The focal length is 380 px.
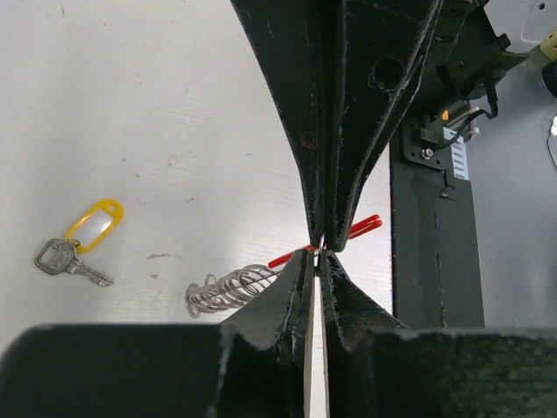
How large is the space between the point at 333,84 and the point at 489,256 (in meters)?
0.45

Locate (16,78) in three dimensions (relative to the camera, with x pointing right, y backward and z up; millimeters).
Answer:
(-206, -324, 103)

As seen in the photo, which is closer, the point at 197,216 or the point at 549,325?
the point at 197,216

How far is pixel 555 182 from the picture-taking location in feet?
1.86

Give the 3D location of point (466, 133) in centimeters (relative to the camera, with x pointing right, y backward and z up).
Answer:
(26.6, -51.4, 10.7)

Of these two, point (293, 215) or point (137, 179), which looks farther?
point (293, 215)

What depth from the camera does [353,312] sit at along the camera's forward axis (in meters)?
0.08

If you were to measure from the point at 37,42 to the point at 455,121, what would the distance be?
0.48m

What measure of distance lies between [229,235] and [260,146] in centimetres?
9.7

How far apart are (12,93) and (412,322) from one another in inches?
16.23

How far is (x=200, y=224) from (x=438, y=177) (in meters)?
0.30

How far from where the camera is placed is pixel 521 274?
0.48m

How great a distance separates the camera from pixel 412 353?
0.03 meters

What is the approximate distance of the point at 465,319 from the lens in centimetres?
41.7

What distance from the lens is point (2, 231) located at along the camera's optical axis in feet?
0.95

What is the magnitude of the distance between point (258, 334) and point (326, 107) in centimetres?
6.6

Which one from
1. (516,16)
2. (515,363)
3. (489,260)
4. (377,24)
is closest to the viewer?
(515,363)

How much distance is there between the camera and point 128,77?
35.7 centimetres

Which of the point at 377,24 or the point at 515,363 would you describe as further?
the point at 377,24

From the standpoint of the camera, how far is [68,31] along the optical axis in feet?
1.15

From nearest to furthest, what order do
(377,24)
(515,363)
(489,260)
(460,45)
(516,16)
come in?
(515,363) < (377,24) < (516,16) < (460,45) < (489,260)

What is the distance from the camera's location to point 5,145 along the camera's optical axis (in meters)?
0.31

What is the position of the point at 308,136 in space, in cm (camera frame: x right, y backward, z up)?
(0.9, -11.6, 2.2)
